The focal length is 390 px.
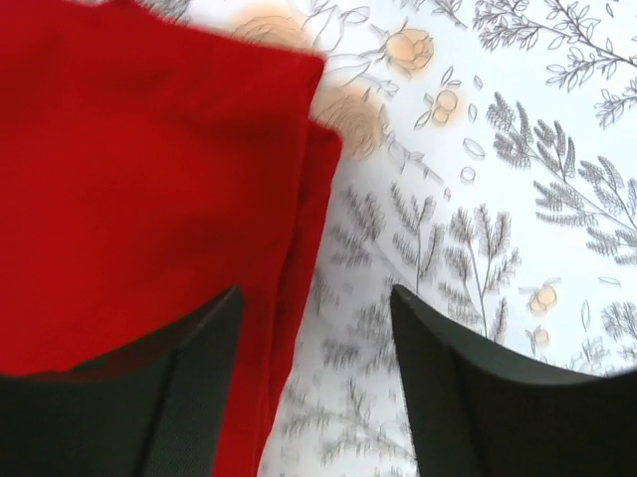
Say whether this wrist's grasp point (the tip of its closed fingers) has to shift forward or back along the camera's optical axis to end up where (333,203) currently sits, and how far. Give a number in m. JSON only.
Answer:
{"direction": "forward", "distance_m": 0.021}

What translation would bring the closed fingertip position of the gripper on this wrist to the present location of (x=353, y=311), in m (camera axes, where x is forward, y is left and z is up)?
(0.031, -0.017, -0.012)

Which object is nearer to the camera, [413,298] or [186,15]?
[413,298]

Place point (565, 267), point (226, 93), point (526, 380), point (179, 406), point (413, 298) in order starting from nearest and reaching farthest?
1. point (526, 380)
2. point (179, 406)
3. point (413, 298)
4. point (226, 93)
5. point (565, 267)

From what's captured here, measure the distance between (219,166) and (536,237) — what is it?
0.142m

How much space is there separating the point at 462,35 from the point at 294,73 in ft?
0.231

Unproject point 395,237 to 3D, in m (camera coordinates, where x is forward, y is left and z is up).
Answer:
(0.173, -0.034, 0.003)

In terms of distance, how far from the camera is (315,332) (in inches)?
7.16

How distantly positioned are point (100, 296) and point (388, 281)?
0.128m

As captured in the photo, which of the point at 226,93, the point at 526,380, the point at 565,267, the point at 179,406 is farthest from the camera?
the point at 565,267

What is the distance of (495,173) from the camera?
168 mm

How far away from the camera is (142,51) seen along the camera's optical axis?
0.150m

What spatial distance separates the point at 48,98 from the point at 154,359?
13.3 centimetres

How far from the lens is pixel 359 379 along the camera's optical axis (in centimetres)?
18.7

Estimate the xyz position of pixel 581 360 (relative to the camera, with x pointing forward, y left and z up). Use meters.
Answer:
(0.186, -0.127, -0.057)

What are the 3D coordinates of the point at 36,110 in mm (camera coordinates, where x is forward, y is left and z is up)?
(154, 113, 53)

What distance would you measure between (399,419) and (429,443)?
0.327 feet

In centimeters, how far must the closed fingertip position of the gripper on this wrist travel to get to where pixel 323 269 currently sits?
2.8

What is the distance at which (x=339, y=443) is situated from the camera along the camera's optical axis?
0.194 metres

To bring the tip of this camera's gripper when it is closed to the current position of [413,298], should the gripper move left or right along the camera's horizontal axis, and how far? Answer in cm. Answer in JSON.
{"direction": "right", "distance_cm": 3.2}

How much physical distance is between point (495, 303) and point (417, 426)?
9.1 cm

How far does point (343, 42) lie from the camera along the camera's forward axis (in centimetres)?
15.7

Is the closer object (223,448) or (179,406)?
(179,406)

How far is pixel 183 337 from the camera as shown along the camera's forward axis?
9.2cm

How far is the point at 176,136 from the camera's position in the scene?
157 mm

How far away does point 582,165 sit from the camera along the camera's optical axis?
16.8 centimetres

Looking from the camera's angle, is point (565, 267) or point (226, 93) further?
point (565, 267)
